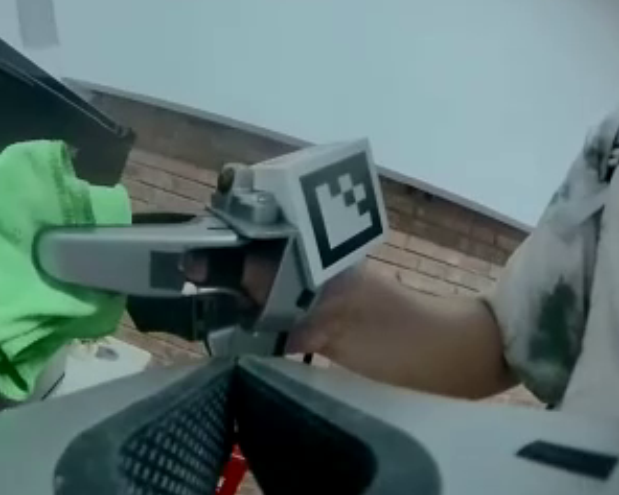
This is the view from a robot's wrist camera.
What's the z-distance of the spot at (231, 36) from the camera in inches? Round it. Seen from the camera, the spot at (231, 36) lies at a depth of 31 inches.
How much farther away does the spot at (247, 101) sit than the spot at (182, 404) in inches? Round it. Behind the spot at (182, 404), at a greater camera distance, sits the spot at (247, 101), by 29 inches.
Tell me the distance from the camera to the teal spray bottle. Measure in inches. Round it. The camera can't see the teal spray bottle from here.
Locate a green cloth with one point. (9, 255)
